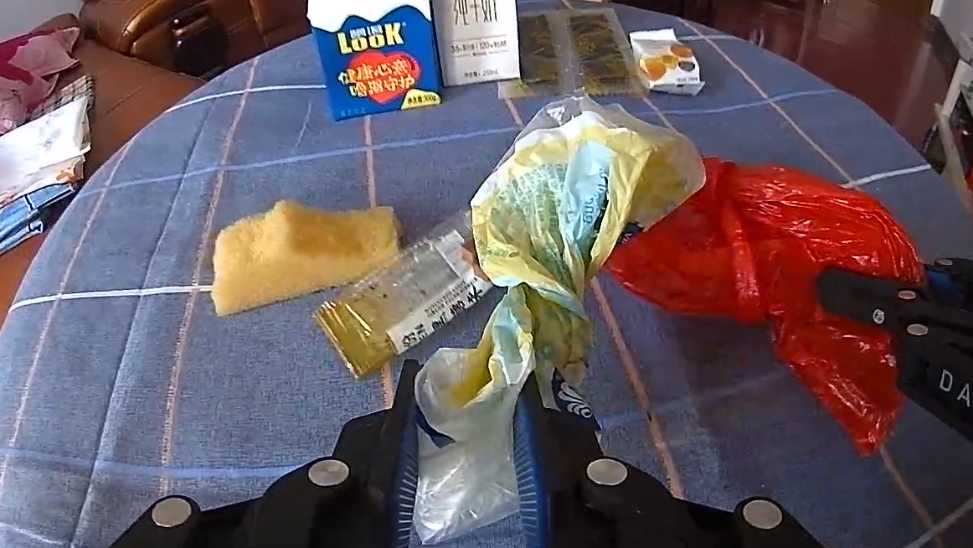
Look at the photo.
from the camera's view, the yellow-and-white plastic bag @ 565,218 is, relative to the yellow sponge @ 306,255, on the right.
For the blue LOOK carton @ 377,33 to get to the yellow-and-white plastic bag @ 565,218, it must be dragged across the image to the right.
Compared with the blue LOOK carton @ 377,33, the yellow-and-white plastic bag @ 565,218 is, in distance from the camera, closer.
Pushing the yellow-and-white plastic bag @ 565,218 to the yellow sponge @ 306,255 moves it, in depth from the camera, farther
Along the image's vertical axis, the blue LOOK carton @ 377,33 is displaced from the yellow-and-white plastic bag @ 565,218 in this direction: up.
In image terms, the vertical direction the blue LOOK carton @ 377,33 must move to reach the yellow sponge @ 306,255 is down.
